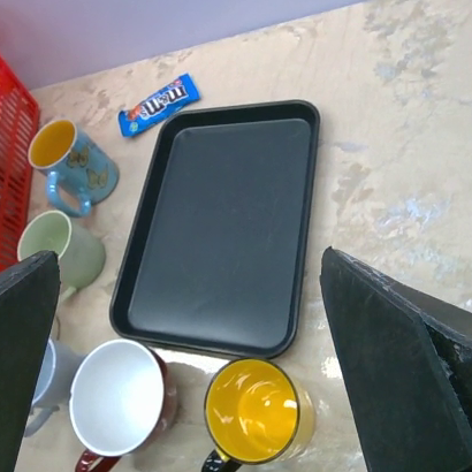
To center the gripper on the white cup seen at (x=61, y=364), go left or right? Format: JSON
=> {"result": "left"}
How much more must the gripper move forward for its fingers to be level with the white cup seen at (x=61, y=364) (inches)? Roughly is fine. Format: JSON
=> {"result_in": 4}
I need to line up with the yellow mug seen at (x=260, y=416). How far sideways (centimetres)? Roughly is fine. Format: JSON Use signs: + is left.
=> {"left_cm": -7}
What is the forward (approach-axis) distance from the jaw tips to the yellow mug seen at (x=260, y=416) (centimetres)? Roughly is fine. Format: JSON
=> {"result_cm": 4}
